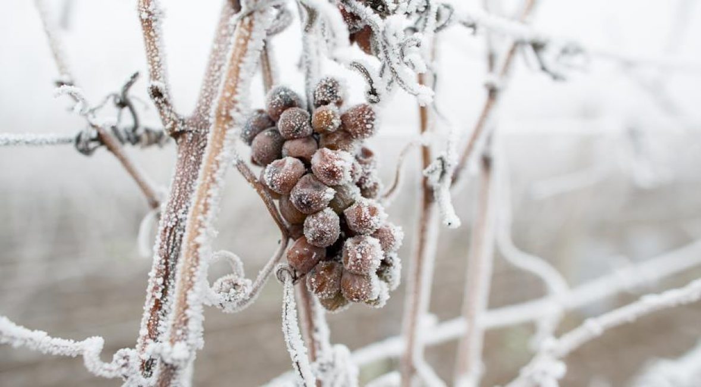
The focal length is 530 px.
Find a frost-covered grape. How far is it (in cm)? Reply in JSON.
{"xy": [310, 194], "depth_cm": 17.6}
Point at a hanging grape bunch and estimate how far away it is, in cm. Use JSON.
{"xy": [326, 193], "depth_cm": 17.7}
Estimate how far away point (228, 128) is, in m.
0.160
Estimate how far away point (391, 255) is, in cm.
19.0
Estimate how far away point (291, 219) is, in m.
0.187
